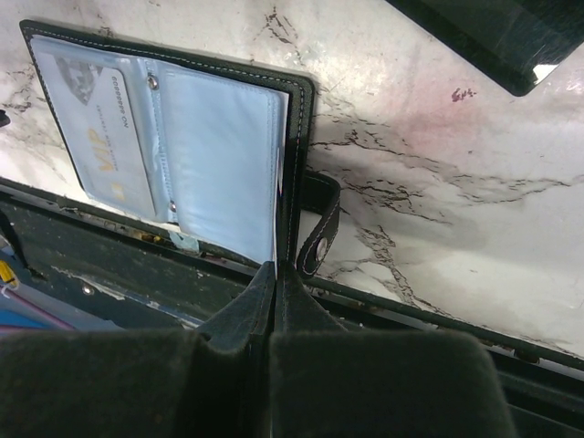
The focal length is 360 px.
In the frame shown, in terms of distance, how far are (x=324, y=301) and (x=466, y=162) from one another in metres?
0.115

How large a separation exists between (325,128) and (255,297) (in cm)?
7.9

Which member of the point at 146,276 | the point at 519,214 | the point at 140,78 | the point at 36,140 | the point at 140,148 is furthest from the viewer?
the point at 146,276

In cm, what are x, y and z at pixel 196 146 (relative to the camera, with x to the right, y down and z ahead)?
(-4.7, -3.5, 17.0)

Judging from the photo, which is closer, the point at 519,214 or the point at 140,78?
the point at 519,214

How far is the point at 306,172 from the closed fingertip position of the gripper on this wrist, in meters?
0.044

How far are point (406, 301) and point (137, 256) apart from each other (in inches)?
7.89

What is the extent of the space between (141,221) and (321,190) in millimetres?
164

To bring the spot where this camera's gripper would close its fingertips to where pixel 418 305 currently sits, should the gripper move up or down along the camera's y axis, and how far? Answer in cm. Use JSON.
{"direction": "down", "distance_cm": 2.3}

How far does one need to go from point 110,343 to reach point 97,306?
0.371 m

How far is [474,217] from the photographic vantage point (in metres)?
0.142

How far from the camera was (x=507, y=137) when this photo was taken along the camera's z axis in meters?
0.121

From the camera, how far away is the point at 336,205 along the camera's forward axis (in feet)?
0.507

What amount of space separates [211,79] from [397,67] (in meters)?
0.075

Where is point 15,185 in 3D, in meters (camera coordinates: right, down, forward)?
(-0.229, -0.029, 0.290)

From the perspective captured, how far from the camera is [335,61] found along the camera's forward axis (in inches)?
5.12

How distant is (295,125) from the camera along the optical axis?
14.6 centimetres

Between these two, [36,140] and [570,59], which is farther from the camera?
[36,140]

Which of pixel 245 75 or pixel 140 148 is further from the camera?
pixel 140 148

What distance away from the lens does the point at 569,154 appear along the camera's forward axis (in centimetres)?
11.6

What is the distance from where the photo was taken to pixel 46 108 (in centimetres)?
21.5

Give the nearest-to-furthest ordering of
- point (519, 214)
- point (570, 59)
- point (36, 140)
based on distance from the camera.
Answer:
point (570, 59) → point (519, 214) → point (36, 140)

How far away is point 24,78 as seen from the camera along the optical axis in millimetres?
207

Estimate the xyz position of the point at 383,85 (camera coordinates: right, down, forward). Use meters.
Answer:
(0.032, -0.049, 0.128)

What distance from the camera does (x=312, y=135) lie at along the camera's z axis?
15.1 centimetres

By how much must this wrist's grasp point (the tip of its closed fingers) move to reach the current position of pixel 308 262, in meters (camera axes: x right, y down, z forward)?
(0.012, -0.002, 0.007)

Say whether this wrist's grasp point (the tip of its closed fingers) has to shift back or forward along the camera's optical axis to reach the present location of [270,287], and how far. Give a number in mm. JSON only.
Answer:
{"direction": "back", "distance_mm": 40}
